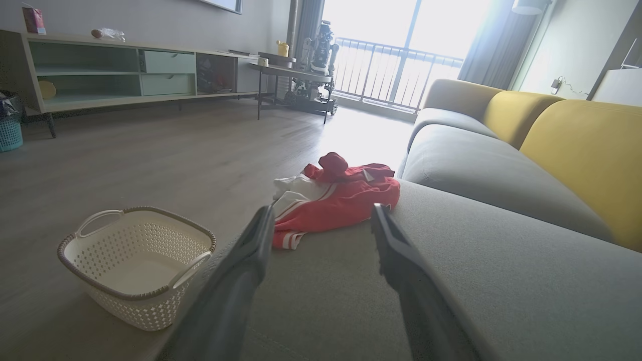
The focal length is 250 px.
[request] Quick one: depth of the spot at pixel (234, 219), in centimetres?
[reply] About 93.1 cm.
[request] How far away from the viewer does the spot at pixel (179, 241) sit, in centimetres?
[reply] Its depth is about 68.5 cm.
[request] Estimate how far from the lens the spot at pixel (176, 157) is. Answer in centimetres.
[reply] It's about 130.4 cm away.
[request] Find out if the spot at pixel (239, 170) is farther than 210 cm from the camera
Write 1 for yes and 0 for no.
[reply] 0
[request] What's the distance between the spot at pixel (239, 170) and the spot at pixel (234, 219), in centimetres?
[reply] Close to 41.8 cm.
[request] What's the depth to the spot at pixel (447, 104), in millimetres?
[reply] I'd estimate 2387 mm.
